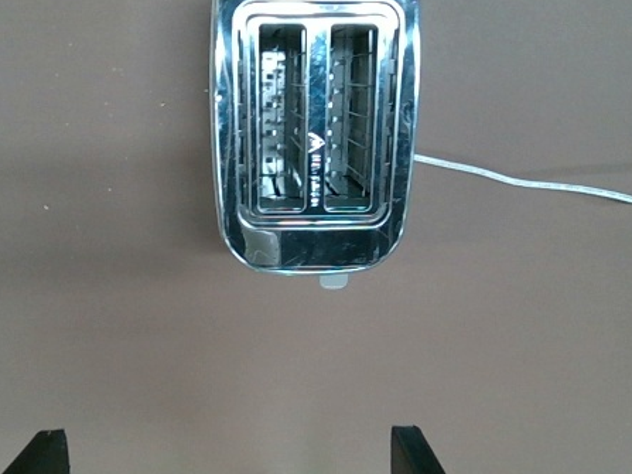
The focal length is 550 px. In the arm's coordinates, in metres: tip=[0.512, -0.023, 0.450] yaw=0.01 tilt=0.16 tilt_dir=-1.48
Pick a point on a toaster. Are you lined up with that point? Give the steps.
Toaster: at (316, 109)
Going straight down, the gripper lands at: (244, 221)
Gap right in the picture ≈ 0.056 m
Gap up in the picture ≈ 0.083 m
Picture right, in the arm's axes = (cos(yaw), sin(yaw)) = (cos(0.01), sin(0.01)) = (1.000, 0.010)
Picture up, in the arm's axes = (-sin(yaw), cos(yaw)) = (-0.010, 1.000)
Move = gap right · picture right + gap up · picture up = 0.056 · (1.000, 0.010) + 0.083 · (-0.010, 1.000) = (0.055, 0.084) m
Target = tip + move = (0.512, -0.023) + (0.055, 0.084) = (0.567, 0.061) m
Length of the move = √(0.055² + 0.084²) = 0.100 m
Lined up (within 0.02 m)? 0.100 ≥ 0.02, so no
